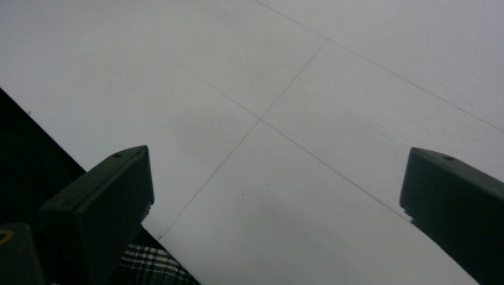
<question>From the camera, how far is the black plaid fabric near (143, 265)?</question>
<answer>approximately 16.6 cm</answer>
